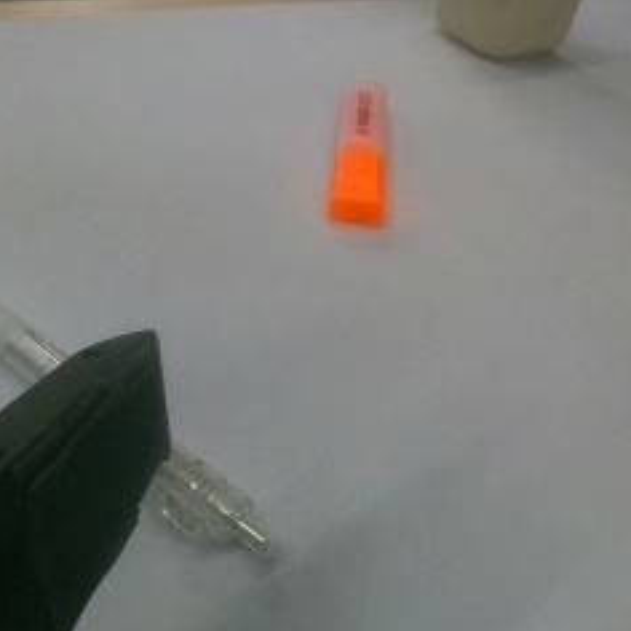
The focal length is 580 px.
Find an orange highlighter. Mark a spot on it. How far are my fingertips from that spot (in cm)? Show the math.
Where the fingertips would meet: pixel (416, 357), depth ≈ 11.4 cm
Orange highlighter: pixel (356, 204), depth ≈ 23.9 cm
Ahead = object depth − fingertip depth = 23.9 − 11.4 = 12.5 cm
Right of the fingertips ≈ -1.4 cm
Down from the fingertips ≈ -5.4 cm
Straight-line distance = √(ahead² + right² + down²) = √(12.5² + (-1.4)² + (-5.4)²) = 13.7 cm
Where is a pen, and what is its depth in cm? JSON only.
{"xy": [193, 498], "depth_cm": 14.8}
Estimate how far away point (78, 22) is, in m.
0.355
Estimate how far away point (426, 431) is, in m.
0.175
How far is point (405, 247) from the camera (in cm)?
23.9
